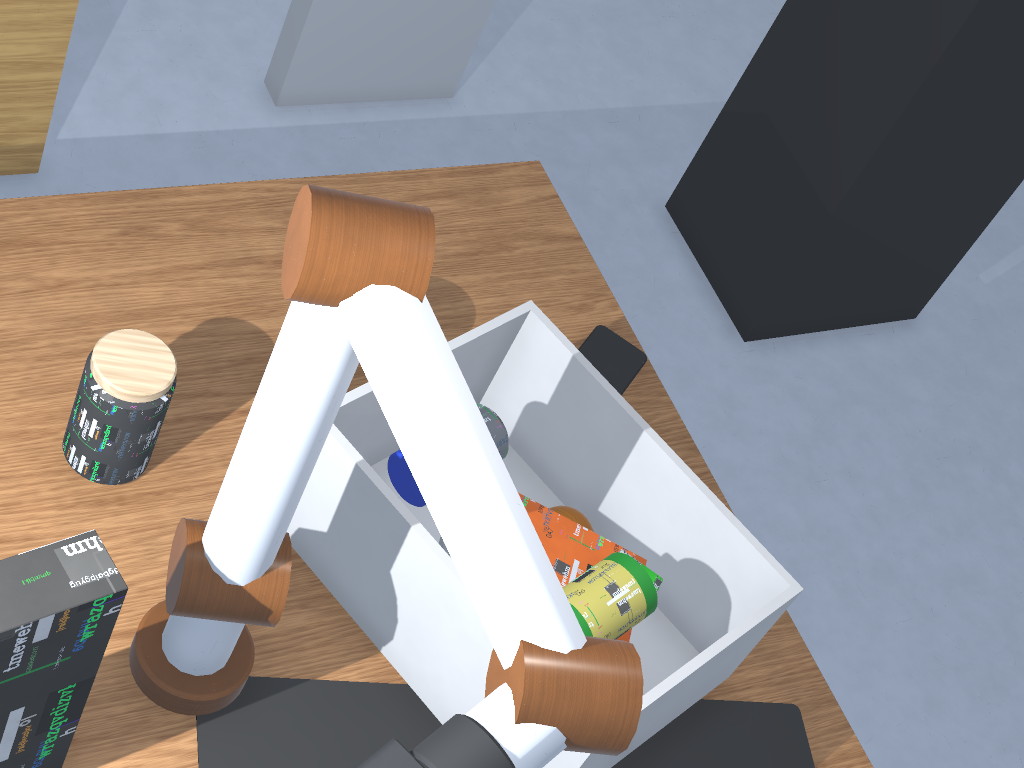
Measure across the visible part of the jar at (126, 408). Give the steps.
Physical span: about 8.1 cm
Opposite edges: (77, 392), (162, 421)
Span in pixels = sqrt((162 - 77)^2 + (421 - 392)^2) = 90 px
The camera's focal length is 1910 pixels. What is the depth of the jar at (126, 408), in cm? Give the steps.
Depth = focal length * physical span / span in pixels = 1910 * 8.1 / 90 = 171.9 cm
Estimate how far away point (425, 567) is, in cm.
171.4
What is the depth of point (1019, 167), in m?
3.444
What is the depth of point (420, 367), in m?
1.329
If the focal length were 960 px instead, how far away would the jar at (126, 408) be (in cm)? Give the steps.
Depth = focal length * physical span / span in pixels = 960 * 8.1 / 90 = 86.4 cm
